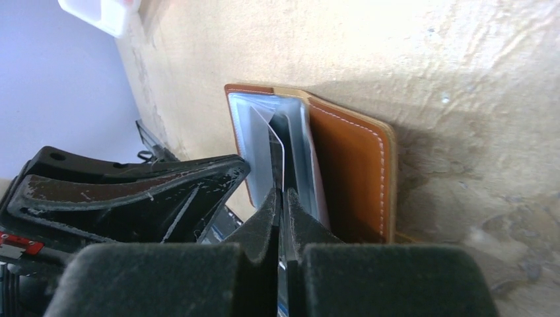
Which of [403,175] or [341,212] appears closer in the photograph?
[403,175]

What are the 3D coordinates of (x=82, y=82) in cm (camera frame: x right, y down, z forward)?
(-45.4, -18.0, 63.3)

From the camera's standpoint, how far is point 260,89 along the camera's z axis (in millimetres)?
176

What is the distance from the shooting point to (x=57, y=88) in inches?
24.06

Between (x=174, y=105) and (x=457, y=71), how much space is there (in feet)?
1.17

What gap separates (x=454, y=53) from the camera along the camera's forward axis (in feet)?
0.28

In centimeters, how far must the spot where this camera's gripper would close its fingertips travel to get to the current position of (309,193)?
1.5

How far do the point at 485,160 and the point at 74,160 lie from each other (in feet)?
0.68

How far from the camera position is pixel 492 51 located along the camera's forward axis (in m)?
0.08

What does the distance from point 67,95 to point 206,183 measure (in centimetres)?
63.4

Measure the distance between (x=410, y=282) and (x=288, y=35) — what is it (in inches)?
5.33

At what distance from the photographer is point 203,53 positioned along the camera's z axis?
236 mm

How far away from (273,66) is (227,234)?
256mm

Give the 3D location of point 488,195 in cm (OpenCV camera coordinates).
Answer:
(6.4, 1.0, 8.9)

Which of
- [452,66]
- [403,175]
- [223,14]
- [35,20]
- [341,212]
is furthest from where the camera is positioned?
[35,20]

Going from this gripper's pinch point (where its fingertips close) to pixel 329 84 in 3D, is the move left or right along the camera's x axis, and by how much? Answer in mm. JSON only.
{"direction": "right", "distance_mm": 22}

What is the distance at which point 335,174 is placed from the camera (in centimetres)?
13.4

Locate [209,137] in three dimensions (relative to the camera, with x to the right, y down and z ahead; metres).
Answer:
(-0.079, -0.027, 0.299)

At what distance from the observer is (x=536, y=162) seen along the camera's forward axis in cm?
7.6

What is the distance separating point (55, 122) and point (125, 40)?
283 millimetres

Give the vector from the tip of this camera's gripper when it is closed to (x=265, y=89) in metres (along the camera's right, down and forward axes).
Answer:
(-0.010, -0.059, 0.022)

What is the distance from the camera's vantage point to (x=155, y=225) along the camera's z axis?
18.1cm

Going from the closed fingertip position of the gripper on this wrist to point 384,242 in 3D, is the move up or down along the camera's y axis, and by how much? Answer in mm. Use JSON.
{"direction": "down", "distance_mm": 19}

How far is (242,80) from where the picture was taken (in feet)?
0.65

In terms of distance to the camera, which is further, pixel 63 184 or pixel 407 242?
pixel 63 184

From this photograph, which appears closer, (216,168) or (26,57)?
(216,168)

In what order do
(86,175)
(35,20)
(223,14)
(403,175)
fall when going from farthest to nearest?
(35,20) > (223,14) > (86,175) > (403,175)
